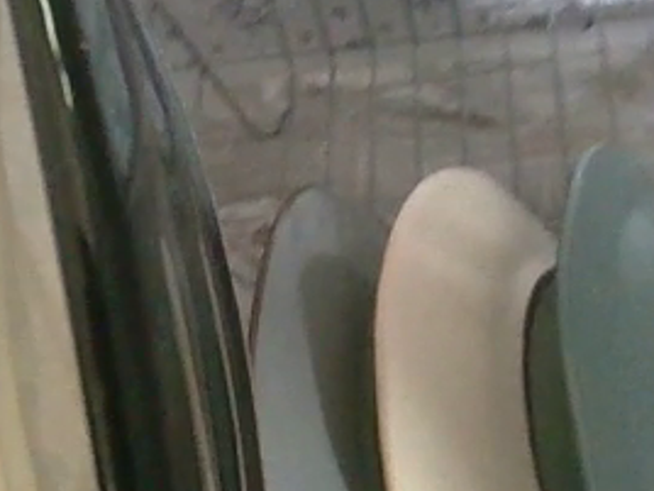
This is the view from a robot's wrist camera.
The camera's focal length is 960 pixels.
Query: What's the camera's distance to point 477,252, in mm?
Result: 317mm
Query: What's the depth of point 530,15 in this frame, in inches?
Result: 23.9in
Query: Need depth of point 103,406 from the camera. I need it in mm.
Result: 60mm
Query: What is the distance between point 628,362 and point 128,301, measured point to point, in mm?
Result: 225mm
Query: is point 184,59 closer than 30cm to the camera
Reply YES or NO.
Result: NO
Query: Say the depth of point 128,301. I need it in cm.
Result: 6.1cm
